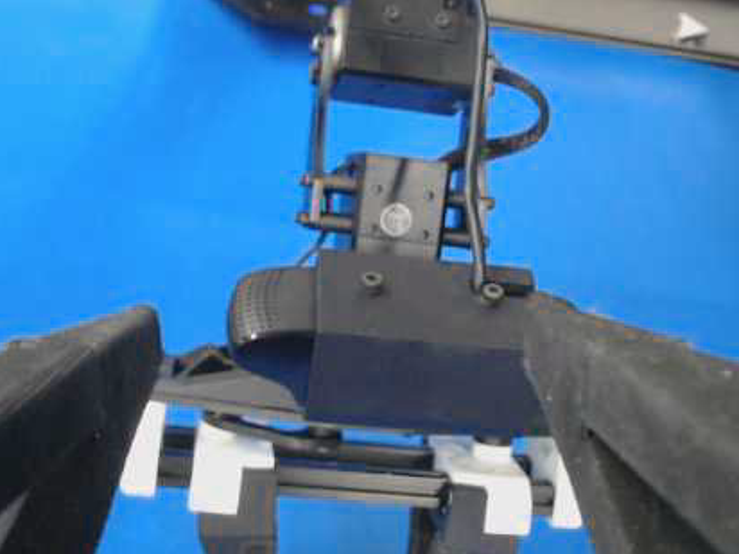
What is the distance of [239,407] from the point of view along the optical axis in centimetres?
30.6

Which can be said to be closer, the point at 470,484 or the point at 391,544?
the point at 470,484

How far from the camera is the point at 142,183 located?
1.977ft

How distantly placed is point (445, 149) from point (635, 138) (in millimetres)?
123

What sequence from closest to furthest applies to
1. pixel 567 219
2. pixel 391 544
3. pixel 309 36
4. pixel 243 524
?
pixel 243 524 → pixel 391 544 → pixel 567 219 → pixel 309 36

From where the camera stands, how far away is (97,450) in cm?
13.4

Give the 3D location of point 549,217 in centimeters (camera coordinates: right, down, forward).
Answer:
(9.9, -3.2, 64.0)

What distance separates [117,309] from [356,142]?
19.4 centimetres

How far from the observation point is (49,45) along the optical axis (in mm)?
677

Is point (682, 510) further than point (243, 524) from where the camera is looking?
No

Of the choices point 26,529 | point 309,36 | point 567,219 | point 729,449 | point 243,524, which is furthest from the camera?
point 309,36

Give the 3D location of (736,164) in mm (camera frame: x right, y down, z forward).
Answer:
(223, -69, 709)

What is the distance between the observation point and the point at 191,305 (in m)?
0.543

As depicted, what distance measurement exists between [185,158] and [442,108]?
30.6 cm

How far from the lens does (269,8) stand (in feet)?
2.381

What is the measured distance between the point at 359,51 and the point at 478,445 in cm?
11.6

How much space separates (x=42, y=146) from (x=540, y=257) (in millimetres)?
268

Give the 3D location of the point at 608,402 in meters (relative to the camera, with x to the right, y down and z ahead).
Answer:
(0.025, 0.013, 0.124)

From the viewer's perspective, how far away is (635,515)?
0.126m

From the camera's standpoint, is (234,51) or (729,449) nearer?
(729,449)

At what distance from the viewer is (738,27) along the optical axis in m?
0.849

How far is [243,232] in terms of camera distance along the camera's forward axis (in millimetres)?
589

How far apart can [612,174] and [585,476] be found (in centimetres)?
56.2
